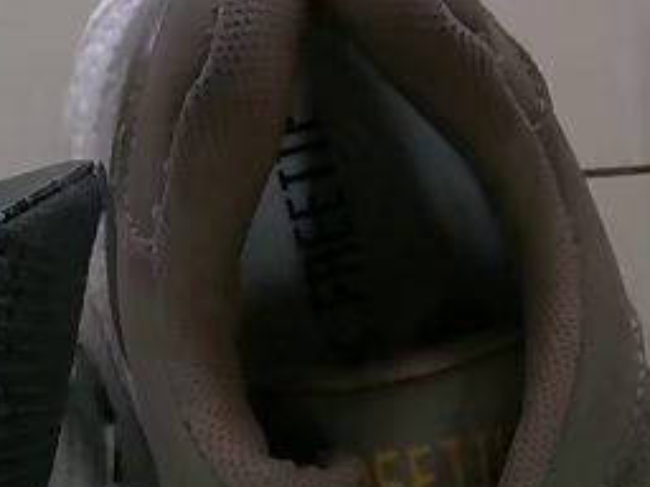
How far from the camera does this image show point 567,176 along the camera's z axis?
123 millimetres

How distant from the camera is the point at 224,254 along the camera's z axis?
121 mm

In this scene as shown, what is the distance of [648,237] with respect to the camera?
22.8cm

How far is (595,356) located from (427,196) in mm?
28

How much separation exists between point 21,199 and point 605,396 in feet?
0.256

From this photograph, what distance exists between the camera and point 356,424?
0.408 ft

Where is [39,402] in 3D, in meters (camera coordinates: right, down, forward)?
(-0.024, 0.013, 0.085)

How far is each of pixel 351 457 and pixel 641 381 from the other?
0.133ft

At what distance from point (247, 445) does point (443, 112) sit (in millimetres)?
45

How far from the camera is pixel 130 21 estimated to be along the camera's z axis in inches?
5.72

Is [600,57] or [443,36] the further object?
[600,57]

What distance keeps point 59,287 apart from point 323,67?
46 millimetres

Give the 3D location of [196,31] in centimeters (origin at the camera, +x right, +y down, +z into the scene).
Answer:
(-1.5, -2.4, 11.2)

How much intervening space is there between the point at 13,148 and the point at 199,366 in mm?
105

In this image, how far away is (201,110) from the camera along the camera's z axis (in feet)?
0.377

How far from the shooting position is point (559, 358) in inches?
4.98

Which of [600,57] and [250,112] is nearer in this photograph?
[250,112]

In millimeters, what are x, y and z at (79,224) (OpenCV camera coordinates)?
(-23, -2, 95)

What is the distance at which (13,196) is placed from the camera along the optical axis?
84 mm

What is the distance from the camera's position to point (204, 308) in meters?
0.122
